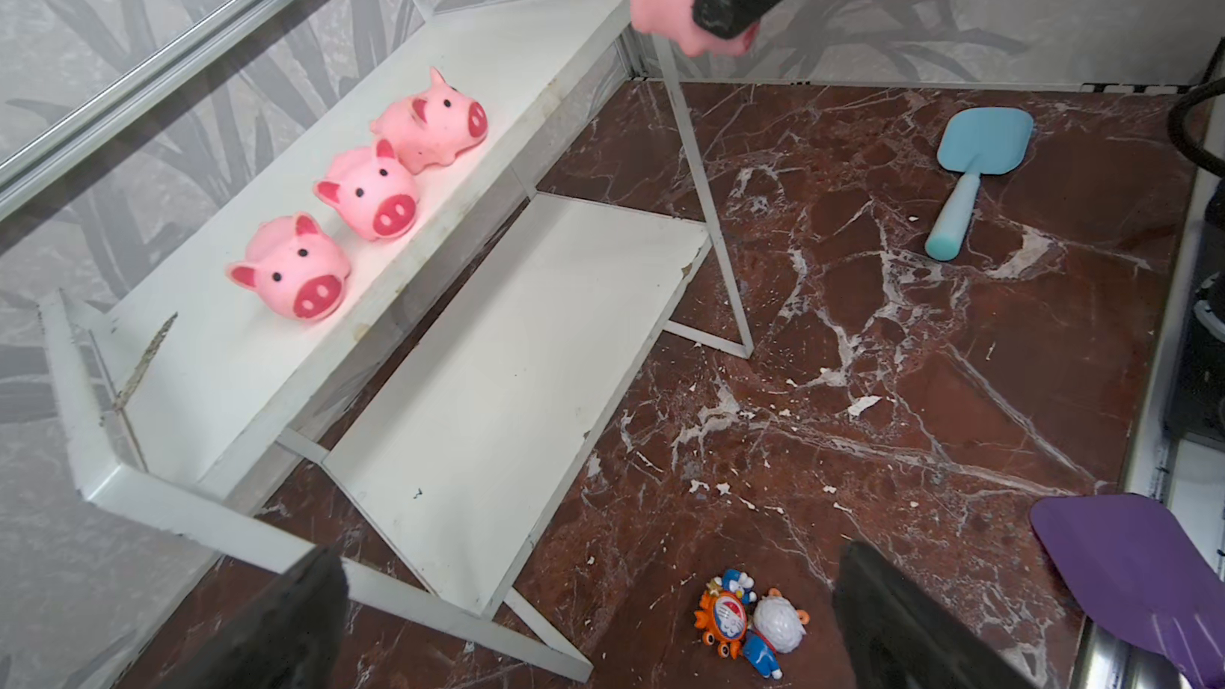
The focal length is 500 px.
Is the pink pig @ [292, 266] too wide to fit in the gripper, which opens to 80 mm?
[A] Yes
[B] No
[B]
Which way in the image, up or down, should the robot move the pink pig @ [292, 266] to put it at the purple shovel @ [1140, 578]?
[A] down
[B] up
[A]
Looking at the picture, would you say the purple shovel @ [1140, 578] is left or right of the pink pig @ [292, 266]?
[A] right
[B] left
[A]
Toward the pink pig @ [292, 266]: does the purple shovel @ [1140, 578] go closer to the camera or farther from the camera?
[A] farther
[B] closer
[B]
